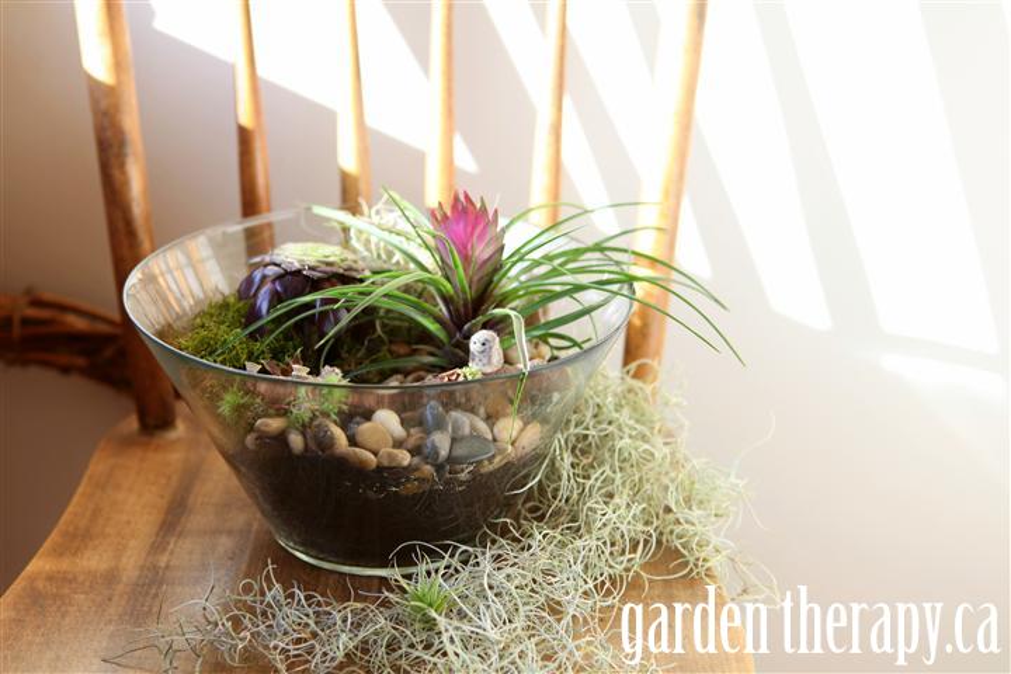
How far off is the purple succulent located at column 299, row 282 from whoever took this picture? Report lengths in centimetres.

91.1

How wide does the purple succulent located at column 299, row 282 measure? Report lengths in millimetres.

74

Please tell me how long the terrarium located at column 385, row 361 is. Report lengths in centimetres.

31.2

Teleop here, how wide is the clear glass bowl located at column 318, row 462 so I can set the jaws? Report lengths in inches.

9.6

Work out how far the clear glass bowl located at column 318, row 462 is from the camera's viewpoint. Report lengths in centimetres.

85.9

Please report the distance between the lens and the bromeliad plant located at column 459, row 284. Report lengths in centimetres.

89.8

